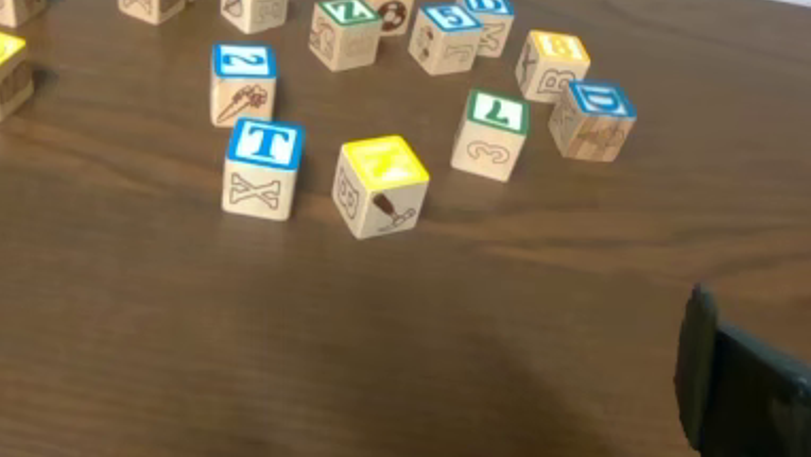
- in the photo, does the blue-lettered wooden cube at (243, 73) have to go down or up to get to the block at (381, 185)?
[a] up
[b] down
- [b]
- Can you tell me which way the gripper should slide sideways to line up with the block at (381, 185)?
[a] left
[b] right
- [b]
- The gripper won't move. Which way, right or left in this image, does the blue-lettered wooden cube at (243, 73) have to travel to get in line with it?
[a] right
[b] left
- [a]
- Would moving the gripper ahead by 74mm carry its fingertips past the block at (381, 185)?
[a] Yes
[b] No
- [b]
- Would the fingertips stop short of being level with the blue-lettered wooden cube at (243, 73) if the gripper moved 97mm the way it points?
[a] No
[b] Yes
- [b]
